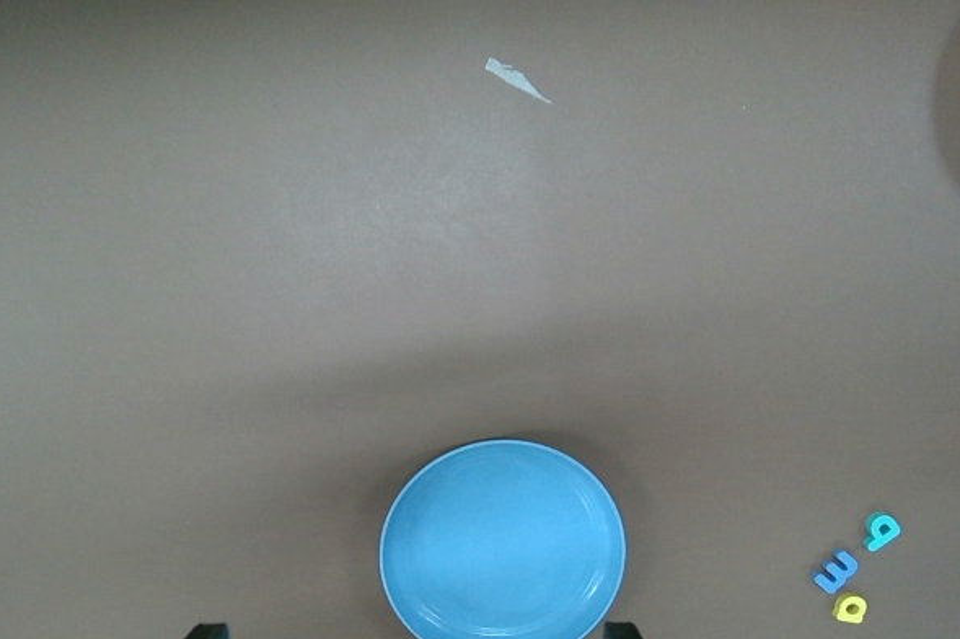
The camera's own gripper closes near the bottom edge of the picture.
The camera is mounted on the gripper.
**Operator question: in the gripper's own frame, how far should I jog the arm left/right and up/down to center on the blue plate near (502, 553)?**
Right by 47 mm, down by 98 mm.

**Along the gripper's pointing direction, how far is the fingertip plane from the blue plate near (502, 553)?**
355 mm.

